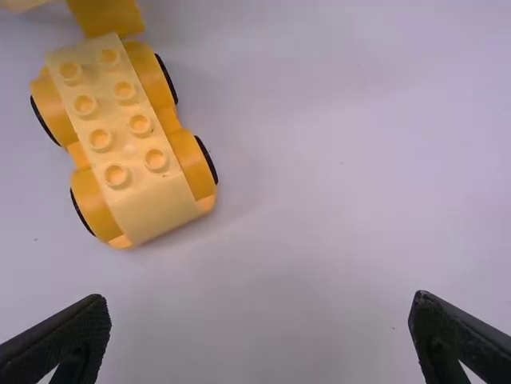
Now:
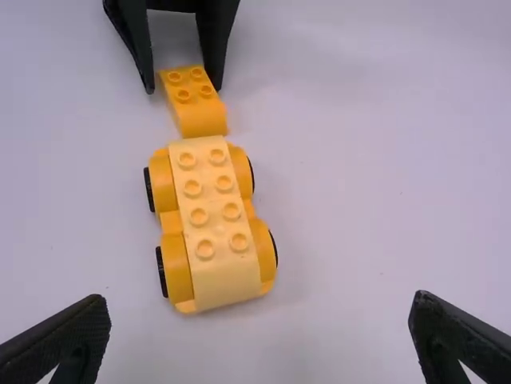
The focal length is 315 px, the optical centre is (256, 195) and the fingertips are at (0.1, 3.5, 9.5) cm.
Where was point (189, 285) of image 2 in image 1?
[113, 220]
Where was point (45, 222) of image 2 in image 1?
out of view
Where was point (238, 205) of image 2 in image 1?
[147, 116]
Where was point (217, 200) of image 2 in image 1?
[120, 115]
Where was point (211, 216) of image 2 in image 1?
[116, 136]
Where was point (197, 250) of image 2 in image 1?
[107, 180]
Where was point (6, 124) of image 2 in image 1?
out of view
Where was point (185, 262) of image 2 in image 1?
[101, 197]
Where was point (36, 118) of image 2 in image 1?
out of view
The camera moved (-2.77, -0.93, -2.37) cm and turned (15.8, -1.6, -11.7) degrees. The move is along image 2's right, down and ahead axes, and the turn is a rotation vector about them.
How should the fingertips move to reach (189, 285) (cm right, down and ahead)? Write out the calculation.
In image 1: (113, 220)
Lens distortion: small
Without the rotation = (113, 220) rotated by (-15.8, 1.6, 11.7) degrees = (106, 279)
Parallax in x = 106 - 189 = -83 px
Pixels from centre = 106 - 256 = -150 px
Depth = (focal length · move right - pixels from centre · move ahead) / parallax = (315 · (-2.77) - (-150) · (-2.37)) / (-83) = (-872.55 - 355.5) / (-83) = -1228.05 / (-83) = 14.8 cm
Right of the camera = (x - centre x) · depth / focal length = (189 - 256) · 14.8 / 315 = -3.1 cm
Down from the camera = (y - centre y) · depth / focal length = (285 - 195) · 14.8 / 315 = 4.2 cm
Offset = (right, down, depth) - fingertips = (-3.1, 4.2, 14.8) - (0.1, 3.5, 9.5) = (-3.2, 0.7, 5.3) cm
Between the fingers? no
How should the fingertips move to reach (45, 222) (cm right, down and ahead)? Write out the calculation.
In image 1: out of view, so can't triangulate
Depth by eye ≈ 17.5 cm
Right of the camera ≈ -11.9 cm
Down from the camera ≈ 1.5 cm
Offset = (right, down, depth) - fingertips = (-11.9, 1.5, 17.5) - (0.1, 3.5, 9.5) = (-12.0, -2.0, 8.0) cm
Between the fingers? no
